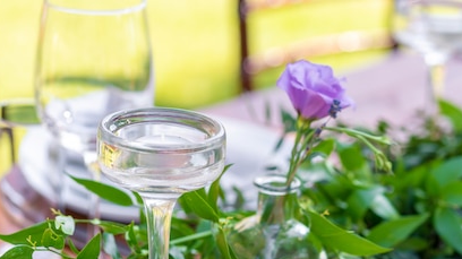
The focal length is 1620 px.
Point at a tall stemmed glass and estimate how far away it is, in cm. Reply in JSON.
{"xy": [161, 182], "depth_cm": 89.7}
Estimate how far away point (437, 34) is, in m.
1.52
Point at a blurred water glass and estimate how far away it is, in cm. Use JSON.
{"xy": [7, 165], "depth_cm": 118.1}
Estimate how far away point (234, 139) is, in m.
1.33
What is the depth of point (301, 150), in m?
1.03
